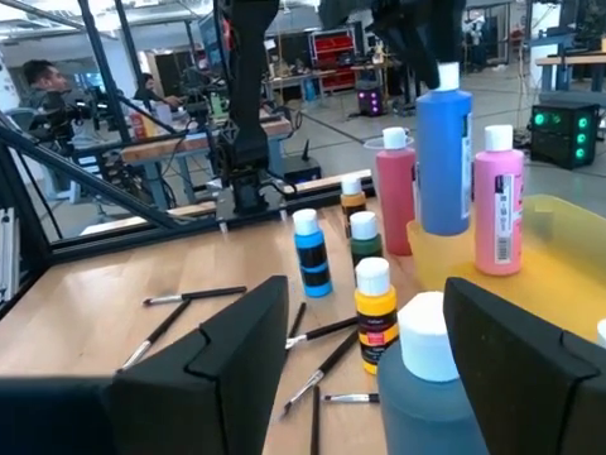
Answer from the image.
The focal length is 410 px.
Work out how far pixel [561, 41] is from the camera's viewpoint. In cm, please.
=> 324 cm
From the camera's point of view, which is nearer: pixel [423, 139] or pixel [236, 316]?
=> Pixel [236, 316]
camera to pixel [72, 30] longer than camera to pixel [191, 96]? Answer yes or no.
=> Yes
